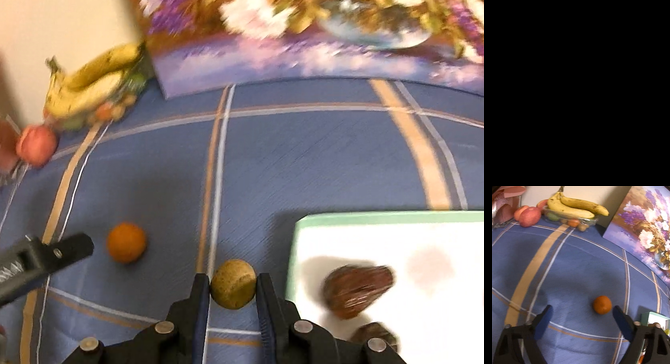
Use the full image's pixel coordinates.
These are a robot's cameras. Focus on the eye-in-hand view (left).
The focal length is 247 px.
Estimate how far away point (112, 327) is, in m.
0.183
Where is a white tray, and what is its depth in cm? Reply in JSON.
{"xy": [415, 218], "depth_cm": 14.2}
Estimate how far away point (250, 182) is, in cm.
21.6
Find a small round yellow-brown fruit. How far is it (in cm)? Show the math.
Position in the image: (233, 284)
Edge pixels: (233, 259), (233, 309)
Size in the image = 309 - 259 = 50 px
True size ≈ 2.5 cm
Depth = focal length * true size / size in the image = 247 * 2.5 / 50 = 12.3 cm
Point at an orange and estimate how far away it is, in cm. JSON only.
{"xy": [126, 242], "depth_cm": 19.4}
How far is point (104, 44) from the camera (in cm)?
31.1
